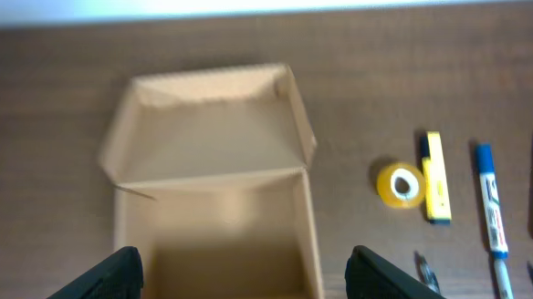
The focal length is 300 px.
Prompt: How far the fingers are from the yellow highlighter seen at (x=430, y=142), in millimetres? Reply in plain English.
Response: The gap between the jaw tips and the yellow highlighter seen at (x=430, y=142) is about 372 millimetres.

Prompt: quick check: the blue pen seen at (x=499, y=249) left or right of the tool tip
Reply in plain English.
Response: Horizontally, the blue pen seen at (x=499, y=249) is offset from the gripper to the right.

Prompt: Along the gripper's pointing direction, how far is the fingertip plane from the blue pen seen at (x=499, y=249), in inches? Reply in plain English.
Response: The forward distance from the fingertips along the tool axis to the blue pen seen at (x=499, y=249) is 7.7 inches.

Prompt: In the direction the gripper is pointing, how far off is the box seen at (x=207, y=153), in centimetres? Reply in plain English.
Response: The forward distance from the fingertips along the tool axis to the box seen at (x=207, y=153) is 22.7 centimetres.

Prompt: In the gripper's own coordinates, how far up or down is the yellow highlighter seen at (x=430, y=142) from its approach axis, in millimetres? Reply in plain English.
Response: The up/down move of the end effector in its own frame that lines it up with the yellow highlighter seen at (x=430, y=142) is 80 millimetres down.

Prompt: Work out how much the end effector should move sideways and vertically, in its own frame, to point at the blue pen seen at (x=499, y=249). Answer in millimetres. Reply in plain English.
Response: The in-plane displacement from the gripper axis to the blue pen seen at (x=499, y=249) amounts to 297 millimetres right and 182 millimetres down.

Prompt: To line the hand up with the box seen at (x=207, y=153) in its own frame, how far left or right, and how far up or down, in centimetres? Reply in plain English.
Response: Aligning the claw with the box seen at (x=207, y=153) in the gripper's own frame takes 4.7 centimetres left and 7.1 centimetres down.

